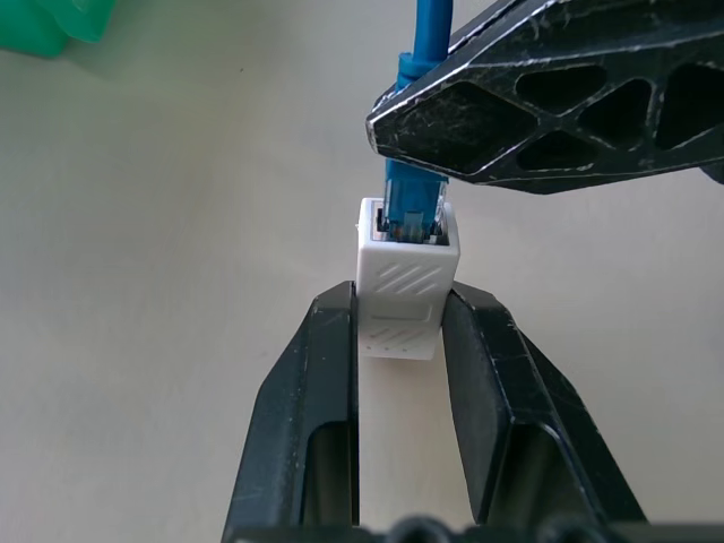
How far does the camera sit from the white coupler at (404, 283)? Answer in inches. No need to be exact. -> 4 in
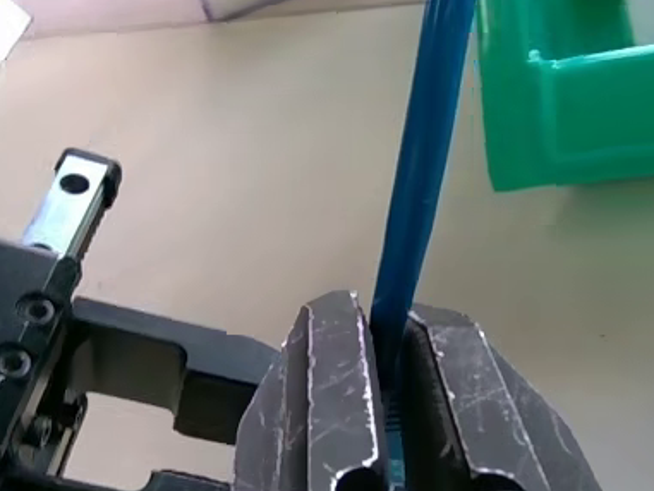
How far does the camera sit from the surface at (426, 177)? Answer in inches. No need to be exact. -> 3 in
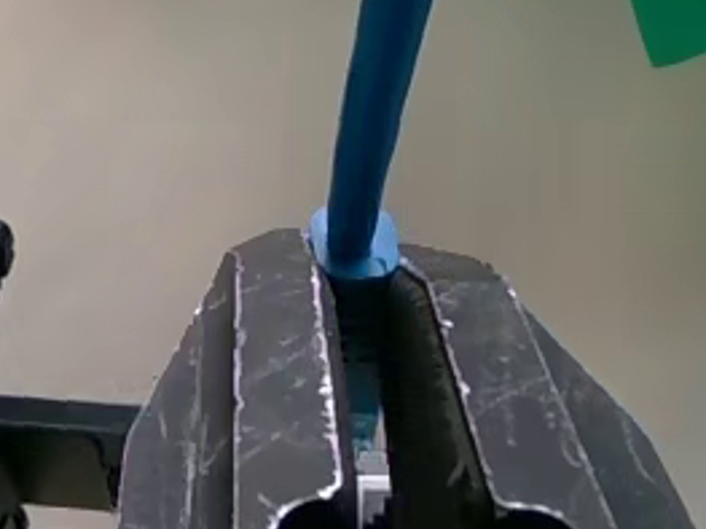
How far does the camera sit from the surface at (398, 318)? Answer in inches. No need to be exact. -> 3 in
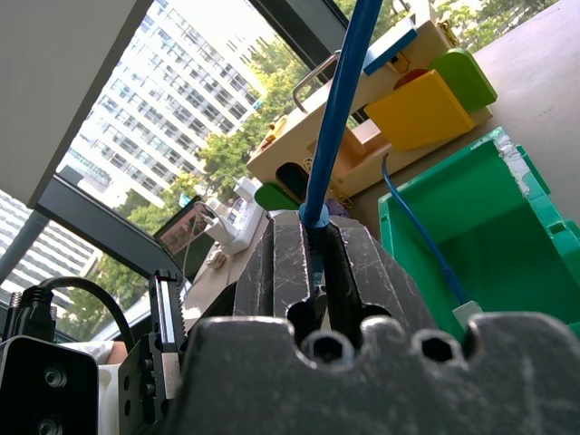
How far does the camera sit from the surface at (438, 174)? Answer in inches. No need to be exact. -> 14 in
